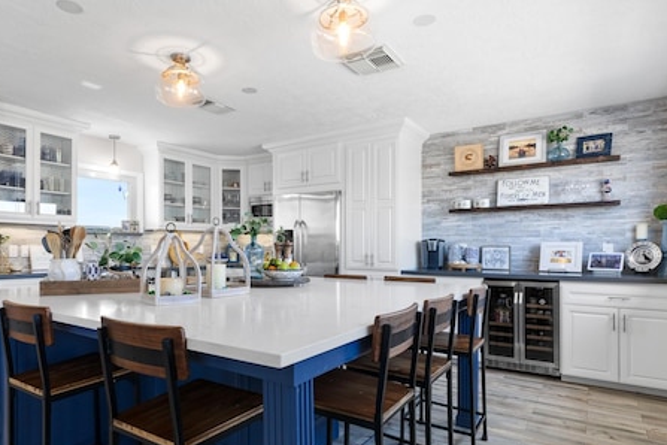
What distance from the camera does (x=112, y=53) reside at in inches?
114

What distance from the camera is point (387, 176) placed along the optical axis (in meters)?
4.63

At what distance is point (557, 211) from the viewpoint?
446 centimetres

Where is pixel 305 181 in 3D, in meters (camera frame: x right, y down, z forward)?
(-0.35, -0.46, 5.13)

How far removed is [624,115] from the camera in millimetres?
4223

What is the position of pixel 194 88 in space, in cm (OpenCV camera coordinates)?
(-92, -87, 287)

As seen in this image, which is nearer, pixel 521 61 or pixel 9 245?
pixel 521 61

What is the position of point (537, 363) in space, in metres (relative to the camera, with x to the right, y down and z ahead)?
(1.77, 1.24, 3.84)

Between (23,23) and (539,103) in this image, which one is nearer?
(23,23)

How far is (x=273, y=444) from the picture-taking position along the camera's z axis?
1.07 meters

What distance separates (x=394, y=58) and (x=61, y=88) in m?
2.66

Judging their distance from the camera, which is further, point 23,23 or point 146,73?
point 146,73

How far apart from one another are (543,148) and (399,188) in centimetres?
145

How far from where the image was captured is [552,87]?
3.74 m

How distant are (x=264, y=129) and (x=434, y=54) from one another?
222 cm

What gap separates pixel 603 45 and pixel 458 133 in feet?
6.60

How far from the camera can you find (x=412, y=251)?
4.89 metres

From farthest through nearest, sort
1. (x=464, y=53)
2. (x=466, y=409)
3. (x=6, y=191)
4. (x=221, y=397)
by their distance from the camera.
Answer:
1. (x=6, y=191)
2. (x=464, y=53)
3. (x=466, y=409)
4. (x=221, y=397)

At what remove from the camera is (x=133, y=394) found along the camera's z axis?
2075mm

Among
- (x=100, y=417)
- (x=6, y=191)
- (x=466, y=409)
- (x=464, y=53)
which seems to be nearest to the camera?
(x=100, y=417)

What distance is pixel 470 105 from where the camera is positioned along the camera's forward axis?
4141 mm

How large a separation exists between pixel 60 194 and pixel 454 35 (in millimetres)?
3946

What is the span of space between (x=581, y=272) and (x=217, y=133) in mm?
3995
